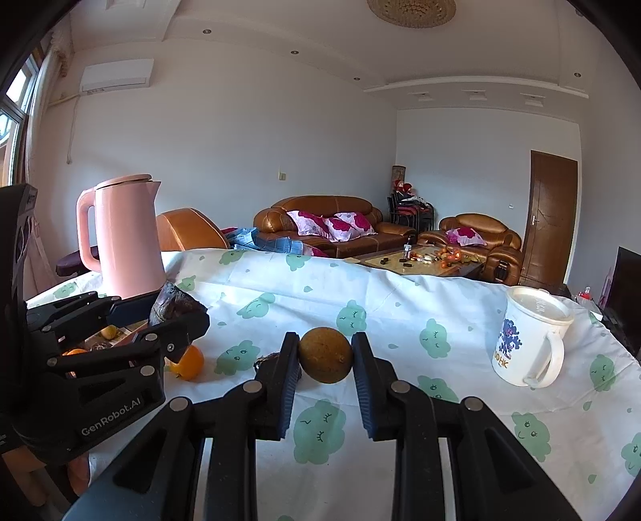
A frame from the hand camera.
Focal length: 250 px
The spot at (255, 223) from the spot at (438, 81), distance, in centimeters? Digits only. 333
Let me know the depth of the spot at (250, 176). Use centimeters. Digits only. 258
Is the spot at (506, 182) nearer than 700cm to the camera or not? Yes.
